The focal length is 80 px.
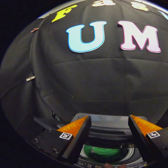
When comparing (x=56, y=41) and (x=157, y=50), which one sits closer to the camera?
(x=157, y=50)

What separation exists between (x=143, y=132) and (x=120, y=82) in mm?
382

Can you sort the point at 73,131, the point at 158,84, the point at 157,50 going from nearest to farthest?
the point at 73,131, the point at 157,50, the point at 158,84

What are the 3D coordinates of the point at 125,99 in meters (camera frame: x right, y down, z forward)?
(0.262, 0.119, 0.434)

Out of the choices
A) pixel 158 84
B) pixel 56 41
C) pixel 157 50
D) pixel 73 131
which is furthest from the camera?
pixel 56 41

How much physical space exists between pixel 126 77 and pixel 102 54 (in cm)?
20.3

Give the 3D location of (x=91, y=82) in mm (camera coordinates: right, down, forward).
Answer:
(42, -14, 460)

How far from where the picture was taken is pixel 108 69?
0.40 meters

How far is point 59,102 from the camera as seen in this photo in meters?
0.61

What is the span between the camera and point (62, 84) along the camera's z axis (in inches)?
20.85

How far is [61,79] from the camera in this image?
51.9 cm

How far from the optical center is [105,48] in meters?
0.37

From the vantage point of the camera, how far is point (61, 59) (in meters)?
0.47

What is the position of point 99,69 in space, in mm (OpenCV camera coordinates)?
(81, -95, 419)

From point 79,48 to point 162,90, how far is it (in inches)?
25.47

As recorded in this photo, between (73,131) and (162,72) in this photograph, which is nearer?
(73,131)

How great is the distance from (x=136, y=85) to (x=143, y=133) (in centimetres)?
40.8

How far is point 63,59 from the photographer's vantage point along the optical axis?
1.521 feet

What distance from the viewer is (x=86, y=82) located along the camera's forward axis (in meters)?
0.47

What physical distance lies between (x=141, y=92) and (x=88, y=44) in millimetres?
472

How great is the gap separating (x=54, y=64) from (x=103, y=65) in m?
0.33

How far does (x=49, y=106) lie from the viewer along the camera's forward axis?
2.242ft

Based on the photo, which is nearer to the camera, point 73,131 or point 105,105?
point 73,131
